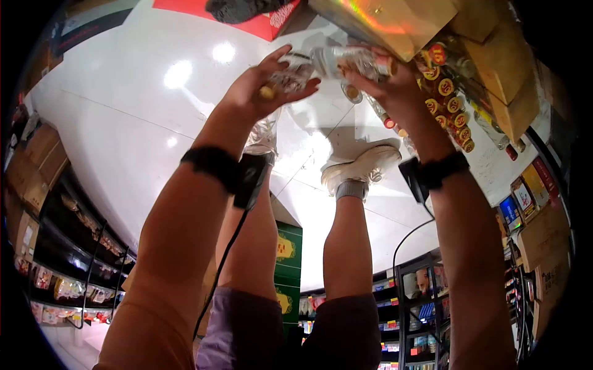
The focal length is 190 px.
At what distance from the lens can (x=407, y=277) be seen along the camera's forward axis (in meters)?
1.511

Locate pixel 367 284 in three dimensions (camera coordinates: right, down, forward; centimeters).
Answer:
(17.5, 23.0, 38.1)

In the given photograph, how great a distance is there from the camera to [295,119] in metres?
0.519

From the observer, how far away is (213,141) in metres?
0.216

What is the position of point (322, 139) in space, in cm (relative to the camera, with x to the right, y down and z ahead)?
(8.9, -14.7, 57.5)

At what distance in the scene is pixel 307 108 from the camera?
0.491 metres

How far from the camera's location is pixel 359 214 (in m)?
0.518

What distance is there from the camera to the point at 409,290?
1417 millimetres

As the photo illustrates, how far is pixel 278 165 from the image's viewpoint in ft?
2.200

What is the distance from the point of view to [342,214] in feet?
1.739

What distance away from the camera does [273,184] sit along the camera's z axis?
758mm
